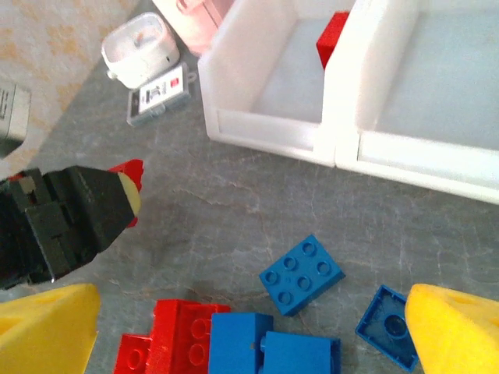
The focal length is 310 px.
Moving the studded blue brick at 306,272 toward the red lego at 328,40: up or down, as seen in the picture?
Up.
I'm curious, is the studded blue brick at 306,272 wider than 10 cm?
No.
For the red lego at 328,40 to end up horizontally centred in the image, which way sideways does it need to move?
Left.
